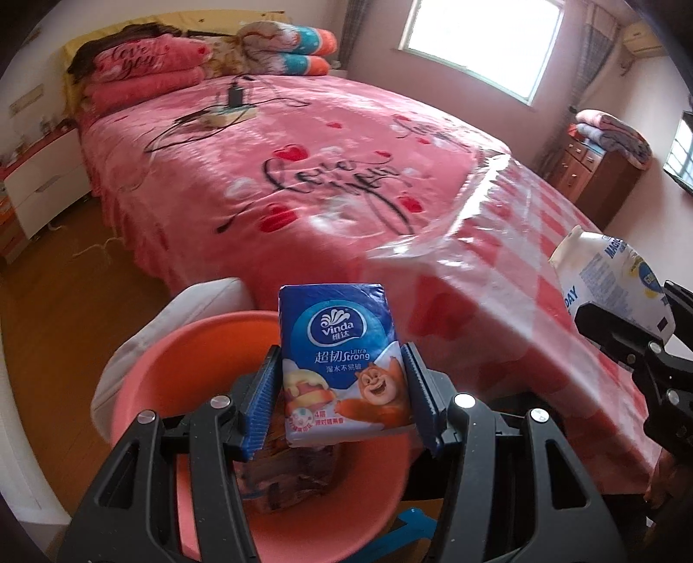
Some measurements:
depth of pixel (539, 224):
30.6 centimeters.
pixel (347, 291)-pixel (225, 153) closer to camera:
Pixel (347, 291).
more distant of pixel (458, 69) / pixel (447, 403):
Pixel (458, 69).
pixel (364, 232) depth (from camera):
34.0 centimeters.
